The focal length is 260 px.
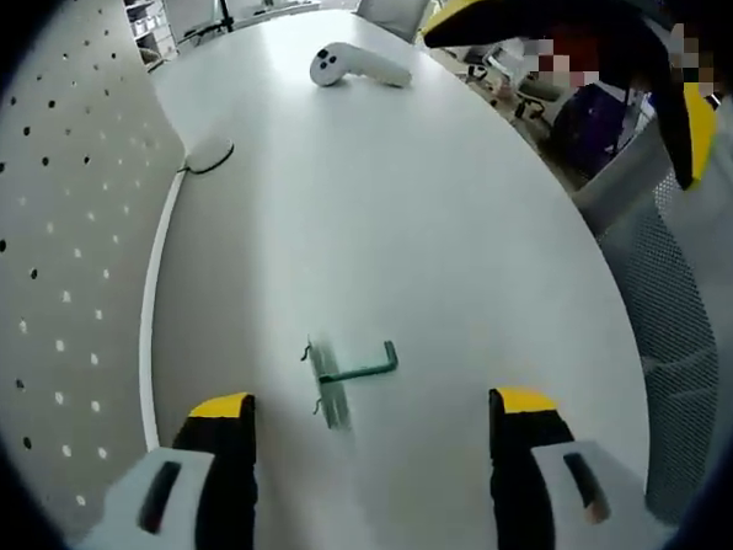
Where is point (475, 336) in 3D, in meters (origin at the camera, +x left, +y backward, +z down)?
(-0.060, -0.131, 0.034)

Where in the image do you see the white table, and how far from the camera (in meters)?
(440, 220), 0.165 meters

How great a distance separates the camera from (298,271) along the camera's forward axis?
0.151 meters

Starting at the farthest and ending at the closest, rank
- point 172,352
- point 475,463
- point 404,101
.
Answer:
point 404,101, point 172,352, point 475,463

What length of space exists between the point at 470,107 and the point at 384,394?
30.2cm

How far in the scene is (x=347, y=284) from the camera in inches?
5.75

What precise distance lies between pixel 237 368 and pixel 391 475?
9.9 centimetres

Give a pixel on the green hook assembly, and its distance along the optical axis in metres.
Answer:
(346, 373), 0.121 metres

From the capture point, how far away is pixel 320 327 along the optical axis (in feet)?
0.445

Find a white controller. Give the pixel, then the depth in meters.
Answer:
(357, 65), 0.239 meters

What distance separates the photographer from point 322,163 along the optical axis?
0.630 feet

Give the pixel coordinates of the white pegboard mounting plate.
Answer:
[59, 257]

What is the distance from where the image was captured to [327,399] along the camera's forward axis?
11.9cm

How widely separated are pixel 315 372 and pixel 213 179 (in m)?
0.188

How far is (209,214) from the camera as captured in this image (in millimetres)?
173

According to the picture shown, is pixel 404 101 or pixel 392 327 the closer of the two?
pixel 392 327

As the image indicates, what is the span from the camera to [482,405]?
4.50 inches

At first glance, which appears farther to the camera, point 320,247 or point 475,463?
point 320,247

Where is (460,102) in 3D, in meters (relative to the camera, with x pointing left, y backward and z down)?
(-0.111, -0.244, -0.204)

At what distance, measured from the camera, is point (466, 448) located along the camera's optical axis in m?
0.105

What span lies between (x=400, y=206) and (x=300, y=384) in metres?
0.127
